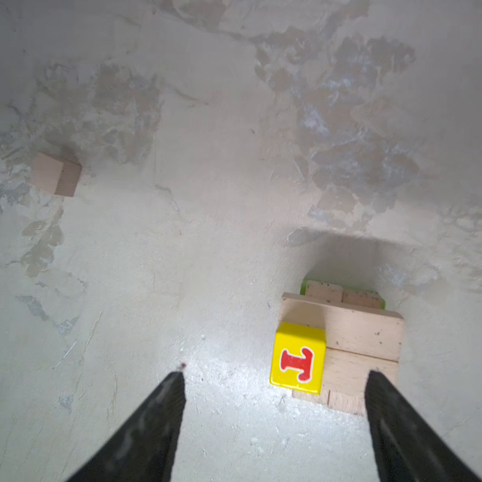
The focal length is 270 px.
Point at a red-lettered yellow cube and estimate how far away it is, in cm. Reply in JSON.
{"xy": [299, 342], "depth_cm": 15.2}
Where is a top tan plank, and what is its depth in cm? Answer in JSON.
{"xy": [364, 330], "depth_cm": 16.6}
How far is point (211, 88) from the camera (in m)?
0.238
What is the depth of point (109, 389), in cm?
26.0
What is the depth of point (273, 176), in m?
0.231
